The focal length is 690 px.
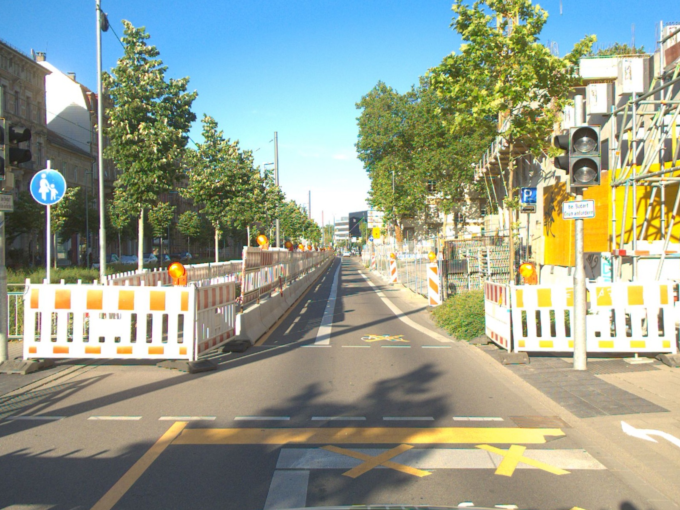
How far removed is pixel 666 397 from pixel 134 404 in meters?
5.50

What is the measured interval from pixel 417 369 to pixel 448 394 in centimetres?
159

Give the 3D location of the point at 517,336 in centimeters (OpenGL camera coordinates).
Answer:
(308, -135, -1176)

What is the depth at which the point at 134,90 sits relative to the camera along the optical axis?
15.4m

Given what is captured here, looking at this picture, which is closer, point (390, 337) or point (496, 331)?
point (496, 331)

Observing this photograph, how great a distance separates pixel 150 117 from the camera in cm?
1609

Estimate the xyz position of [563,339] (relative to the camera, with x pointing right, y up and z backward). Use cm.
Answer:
(318, -114, -966)

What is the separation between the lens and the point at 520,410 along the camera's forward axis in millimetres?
6843

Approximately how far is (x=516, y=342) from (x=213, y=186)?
1601 centimetres

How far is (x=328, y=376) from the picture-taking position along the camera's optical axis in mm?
8728

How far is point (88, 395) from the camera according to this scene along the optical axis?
7612mm

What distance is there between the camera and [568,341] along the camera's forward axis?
378 inches

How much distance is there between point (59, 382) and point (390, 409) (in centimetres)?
414

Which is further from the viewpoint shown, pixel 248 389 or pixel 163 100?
pixel 163 100

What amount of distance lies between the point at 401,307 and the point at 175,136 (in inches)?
321

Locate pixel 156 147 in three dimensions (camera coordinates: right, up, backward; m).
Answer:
(-4.03, 2.24, -15.22)

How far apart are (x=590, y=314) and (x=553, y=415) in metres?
5.67

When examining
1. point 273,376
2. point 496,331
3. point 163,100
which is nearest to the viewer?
point 273,376

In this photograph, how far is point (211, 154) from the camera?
25915 mm

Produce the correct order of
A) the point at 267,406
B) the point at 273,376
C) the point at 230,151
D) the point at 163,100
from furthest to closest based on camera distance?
the point at 230,151
the point at 163,100
the point at 273,376
the point at 267,406

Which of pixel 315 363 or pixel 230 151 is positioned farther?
pixel 230 151

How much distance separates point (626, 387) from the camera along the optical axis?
25.1 ft

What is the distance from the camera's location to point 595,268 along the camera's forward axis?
40.1ft
